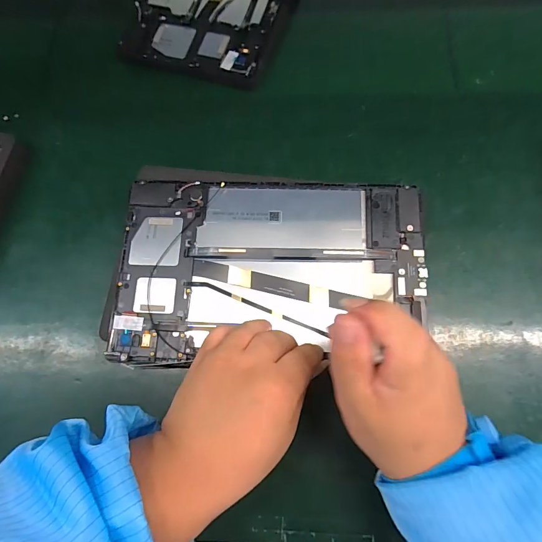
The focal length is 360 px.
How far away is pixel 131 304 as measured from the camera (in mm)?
281

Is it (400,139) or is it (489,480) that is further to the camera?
(400,139)

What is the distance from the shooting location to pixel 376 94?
0.351 m

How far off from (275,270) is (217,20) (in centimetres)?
28.1

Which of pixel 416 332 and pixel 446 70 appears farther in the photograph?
pixel 446 70

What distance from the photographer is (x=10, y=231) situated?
32.6cm

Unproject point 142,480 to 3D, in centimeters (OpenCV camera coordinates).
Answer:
(-6.5, 10.7, 18.3)

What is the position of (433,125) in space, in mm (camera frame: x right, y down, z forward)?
(154, -138, 339)

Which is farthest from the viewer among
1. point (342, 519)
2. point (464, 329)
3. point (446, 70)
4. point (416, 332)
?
point (446, 70)

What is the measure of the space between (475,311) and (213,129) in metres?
0.284

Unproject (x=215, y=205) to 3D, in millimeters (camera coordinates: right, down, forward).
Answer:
(-46, -55, 298)

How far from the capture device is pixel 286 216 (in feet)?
0.963

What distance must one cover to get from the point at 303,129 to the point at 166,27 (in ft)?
0.614

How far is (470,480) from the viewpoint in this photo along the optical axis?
0.177m

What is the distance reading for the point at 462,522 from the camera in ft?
0.564

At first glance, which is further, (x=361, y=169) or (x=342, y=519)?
(x=361, y=169)

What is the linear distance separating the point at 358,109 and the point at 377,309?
244 millimetres

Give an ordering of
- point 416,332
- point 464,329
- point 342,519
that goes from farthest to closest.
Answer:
point 464,329 → point 342,519 → point 416,332

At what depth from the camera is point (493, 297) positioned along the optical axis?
29.1 cm

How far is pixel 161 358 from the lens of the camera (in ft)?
0.885

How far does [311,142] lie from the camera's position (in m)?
0.340

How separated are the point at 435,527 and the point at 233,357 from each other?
134 millimetres

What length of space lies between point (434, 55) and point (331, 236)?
0.804 ft
